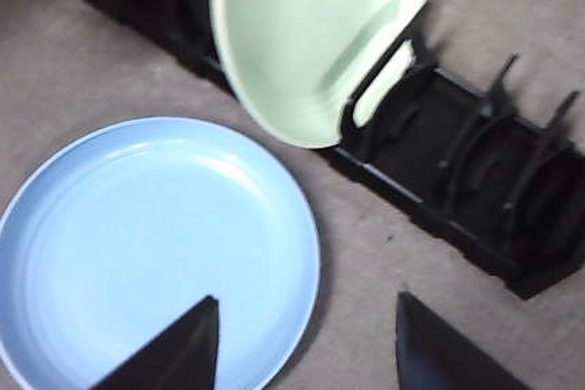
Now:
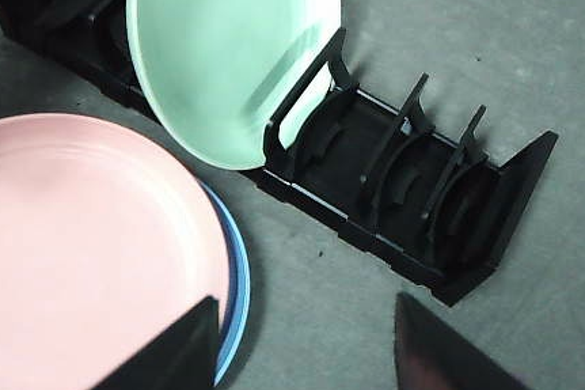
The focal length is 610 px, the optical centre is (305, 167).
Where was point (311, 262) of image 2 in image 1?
[380, 246]
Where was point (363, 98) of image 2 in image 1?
[441, 77]
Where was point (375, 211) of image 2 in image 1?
[451, 197]
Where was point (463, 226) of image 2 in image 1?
[543, 217]
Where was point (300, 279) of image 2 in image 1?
[369, 262]
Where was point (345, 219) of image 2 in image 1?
[418, 203]
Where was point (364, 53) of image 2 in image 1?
[445, 29]
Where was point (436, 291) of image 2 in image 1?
[510, 283]
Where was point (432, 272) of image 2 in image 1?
[506, 263]
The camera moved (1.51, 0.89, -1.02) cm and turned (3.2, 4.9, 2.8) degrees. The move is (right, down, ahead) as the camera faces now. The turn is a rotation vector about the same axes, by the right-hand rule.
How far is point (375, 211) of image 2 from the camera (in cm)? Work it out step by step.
In image 1: (451, 197)
Lens distortion: small
Without the rotation = (451, 197) rotated by (-3.2, -4.9, -2.8) degrees = (399, 225)
Shift in x = 399 - 375 = 24 px
Pixels from centre = 399 - 305 = 94 px
Depth = (focal length * move right - pixels from centre * move ahead) / shift = (610 * 1.51 - 94 * (-1.02)) / 24 = (921.1 - (-95.88)) / 24 = 1016.98 / 24 = 42.4 cm
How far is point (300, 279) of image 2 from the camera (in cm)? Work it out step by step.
In image 1: (369, 262)
Lens distortion: small
Without the rotation = (369, 262) rotated by (-3.2, -4.9, -2.8) degrees = (322, 295)
Shift in x = 322 - 300 = 22 px
Pixels from centre = 322 - 305 = 17 px
Depth = (focal length * move right - pixels from centre * move ahead) / shift = (610 * 1.51 - 17 * (-1.02)) / 22 = (921.1 - (-17.34)) / 22 = 938.44 / 22 = 42.7 cm
